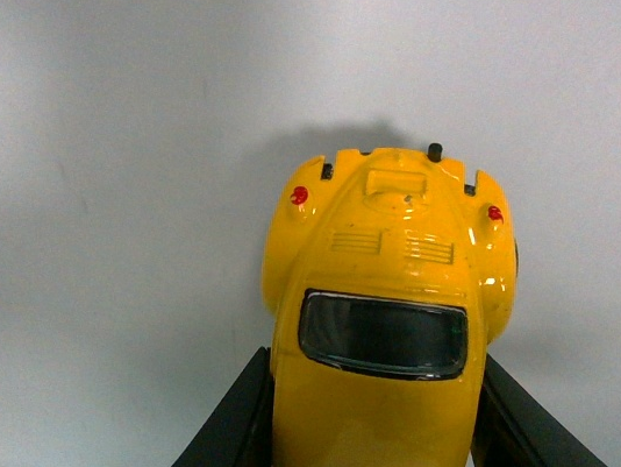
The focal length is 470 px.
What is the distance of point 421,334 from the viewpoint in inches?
2.74

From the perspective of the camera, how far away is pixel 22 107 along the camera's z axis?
11.5cm

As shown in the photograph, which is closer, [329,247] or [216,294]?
[329,247]

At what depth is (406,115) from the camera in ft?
0.326

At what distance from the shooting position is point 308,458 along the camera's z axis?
74mm

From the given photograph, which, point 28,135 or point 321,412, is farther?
point 28,135

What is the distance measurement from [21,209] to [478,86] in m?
0.121

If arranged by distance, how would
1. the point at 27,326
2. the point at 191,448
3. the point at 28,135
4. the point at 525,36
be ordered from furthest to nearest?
1. the point at 27,326
2. the point at 28,135
3. the point at 525,36
4. the point at 191,448

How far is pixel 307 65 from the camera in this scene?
9.9cm

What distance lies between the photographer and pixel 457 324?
0.231 feet

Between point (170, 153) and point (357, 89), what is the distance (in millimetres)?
47

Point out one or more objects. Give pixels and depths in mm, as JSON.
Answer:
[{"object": "beetle", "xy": [383, 317], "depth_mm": 70}]

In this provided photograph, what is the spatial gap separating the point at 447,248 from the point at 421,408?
0.025 metres

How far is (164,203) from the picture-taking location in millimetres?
118

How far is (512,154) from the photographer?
98 millimetres

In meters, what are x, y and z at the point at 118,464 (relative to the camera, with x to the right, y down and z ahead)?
(-0.073, 0.088, 0.173)

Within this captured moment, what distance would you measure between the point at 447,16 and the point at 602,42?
0.030m

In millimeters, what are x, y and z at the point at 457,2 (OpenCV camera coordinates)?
(28, -44, 89)
